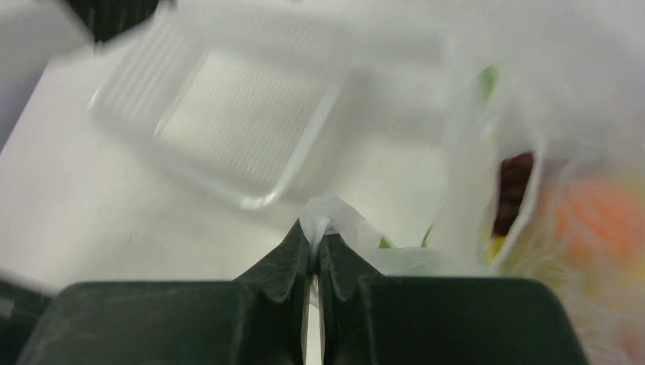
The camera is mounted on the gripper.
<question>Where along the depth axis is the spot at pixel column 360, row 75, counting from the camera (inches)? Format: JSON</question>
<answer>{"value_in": 20.1}</answer>
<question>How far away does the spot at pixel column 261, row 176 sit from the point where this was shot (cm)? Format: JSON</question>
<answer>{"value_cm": 49.1}</answer>
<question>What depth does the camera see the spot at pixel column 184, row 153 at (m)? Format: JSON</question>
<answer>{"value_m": 0.534}</answer>
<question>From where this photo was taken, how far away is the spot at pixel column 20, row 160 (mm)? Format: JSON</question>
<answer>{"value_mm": 612}</answer>
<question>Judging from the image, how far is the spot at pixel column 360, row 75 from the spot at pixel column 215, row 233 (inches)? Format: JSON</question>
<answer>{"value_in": 12.7}</answer>
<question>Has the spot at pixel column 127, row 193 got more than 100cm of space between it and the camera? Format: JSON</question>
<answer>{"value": false}</answer>
